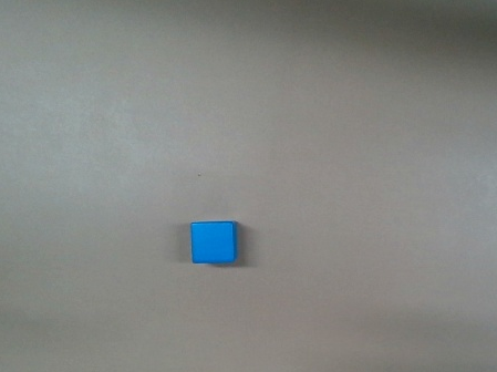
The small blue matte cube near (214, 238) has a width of 0.05 meters.
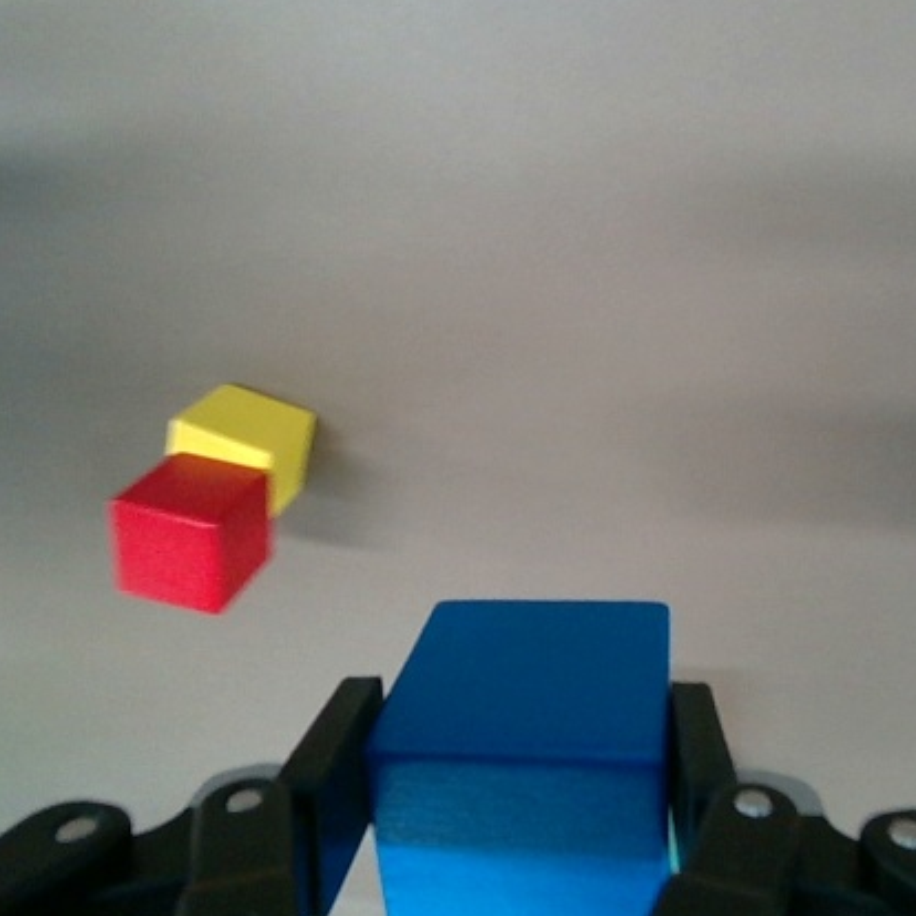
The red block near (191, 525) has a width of 0.07 meters.
